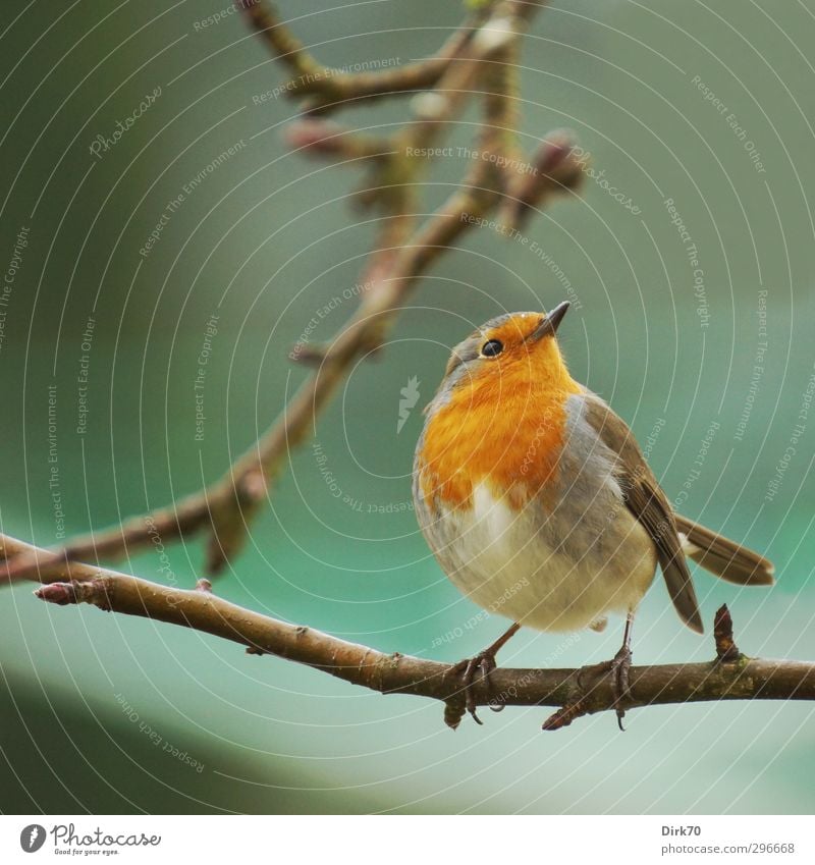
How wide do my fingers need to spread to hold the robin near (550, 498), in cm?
That'd be about 5.8 cm.
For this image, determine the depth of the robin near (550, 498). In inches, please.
Its depth is about 14.2 in.
